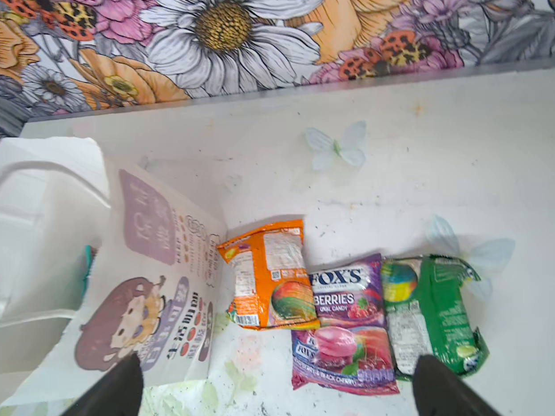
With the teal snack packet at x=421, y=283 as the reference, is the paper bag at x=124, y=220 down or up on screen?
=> up
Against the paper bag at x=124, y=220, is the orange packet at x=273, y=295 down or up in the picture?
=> down
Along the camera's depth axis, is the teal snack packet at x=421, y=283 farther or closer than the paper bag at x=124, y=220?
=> farther
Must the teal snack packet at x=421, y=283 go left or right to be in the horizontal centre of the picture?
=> left
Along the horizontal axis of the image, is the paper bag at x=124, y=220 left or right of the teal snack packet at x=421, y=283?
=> left
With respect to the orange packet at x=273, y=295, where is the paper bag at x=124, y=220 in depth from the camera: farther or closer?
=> closer
